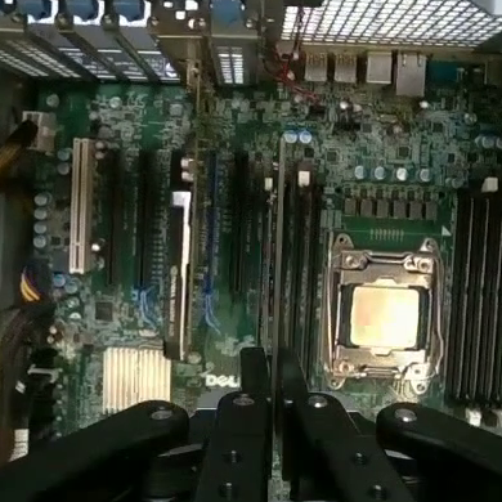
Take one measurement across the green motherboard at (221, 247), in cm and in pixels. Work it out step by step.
Real span ≈ 27.5 cm
Edge pixels: (34, 259), (455, 234)
Span in pixels = √((455 − 34)² + (259 − 234)²) = 422 px
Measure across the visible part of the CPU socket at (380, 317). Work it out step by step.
Real span ≈ 8.1 cm
Edge pixels: (377, 376), (384, 251)
Span in pixels = √((384 − 377)² + (376 − 251)²) = 125 px
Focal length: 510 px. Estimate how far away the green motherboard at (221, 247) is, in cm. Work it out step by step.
Distance from the camera = focal length × real span / span in pixels = 510 × 27.5 / 422 = 33.2 cm
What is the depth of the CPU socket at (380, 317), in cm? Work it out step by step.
Distance from the camera = focal length × real span / span in pixels = 510 × 8.1 / 125 = 33.0 cm
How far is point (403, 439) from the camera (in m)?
0.096
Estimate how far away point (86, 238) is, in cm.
32.2
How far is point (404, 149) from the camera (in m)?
0.325
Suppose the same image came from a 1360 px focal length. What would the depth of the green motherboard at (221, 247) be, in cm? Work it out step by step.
Distance from the camera = focal length × real span / span in pixels = 1360 × 27.5 / 422 = 88.6 cm
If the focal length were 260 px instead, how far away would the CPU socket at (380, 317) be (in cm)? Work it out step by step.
Distance from the camera = focal length × real span / span in pixels = 260 × 8.1 / 125 = 16.8 cm
